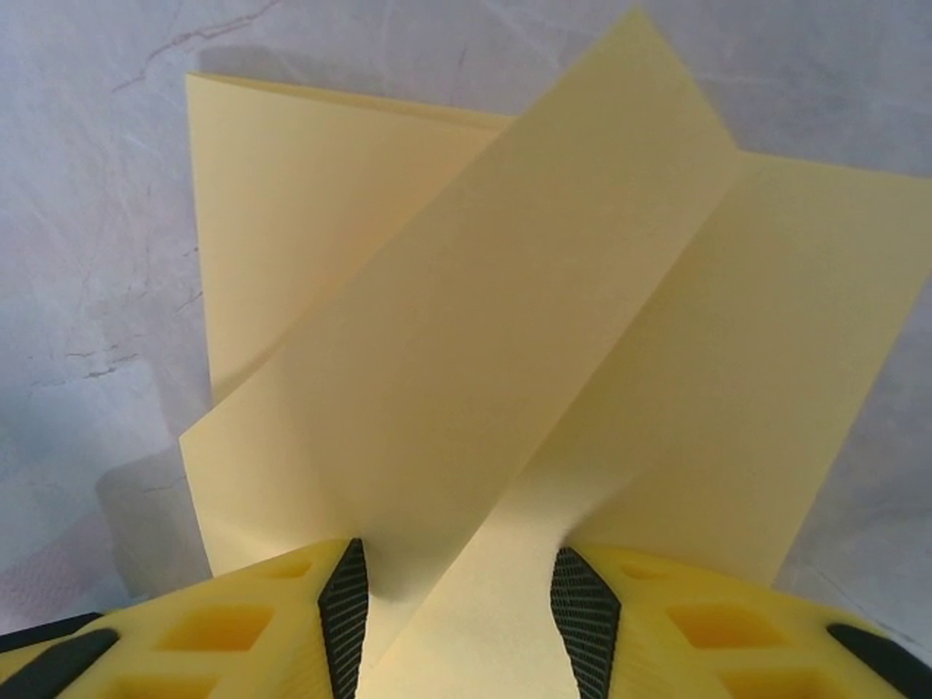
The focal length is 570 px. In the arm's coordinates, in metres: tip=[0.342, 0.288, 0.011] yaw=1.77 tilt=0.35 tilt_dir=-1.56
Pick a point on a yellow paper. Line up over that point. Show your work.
Yellow paper: pixel (402, 404)
Spot straight below the gripper: (469, 565)
Offset right in the picture ≈ -0.009 m
Offset up in the picture ≈ 0.029 m
Picture right, in the arm's axes = (cos(yaw), sin(yaw)) = (cos(1.77), sin(1.77)) = (-0.198, 0.980)
Picture up, in the arm's axes = (-sin(yaw), cos(yaw)) = (-0.980, -0.198)
Move = offset right × picture right + offset up × picture up = -0.009 × (-0.198, 0.980) + 0.029 × (-0.980, -0.198) = (-0.027, -0.015) m
New position = tip + move = (0.342, 0.288) + (-0.027, -0.015) = (0.315, 0.273) m
Length of the move = √((-0.027)² + (-0.015)²) = 0.031 m
Lined up before moving (within 0.02 m)? 0.031 ≥ 0.02, so no
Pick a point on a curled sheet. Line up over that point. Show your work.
Curled sheet: pixel (600, 324)
Spot straight below the gripper: (469, 565)
Offset right in the picture ≈ 0.017 m
Offset up in the picture ≈ 0.044 m
Picture right, in the arm's axes = (cos(yaw), sin(yaw)) = (cos(1.77), sin(1.77)) = (-0.198, 0.980)
Picture up, in the arm's axes = (-sin(yaw), cos(yaw)) = (-0.980, -0.198)
Move = offset right × picture right + offset up × picture up = 0.017 × (-0.198, 0.980) + 0.044 × (-0.980, -0.198) = (-0.046, 0.008) m
New position = tip + move = (0.342, 0.288) + (-0.046, 0.008) = (0.296, 0.296) m
Length of the move = √((-0.046)² + 0.008²) = 0.047 m
Lined up before moving (within 0.02 m)? 0.047 ≥ 0.02, so no
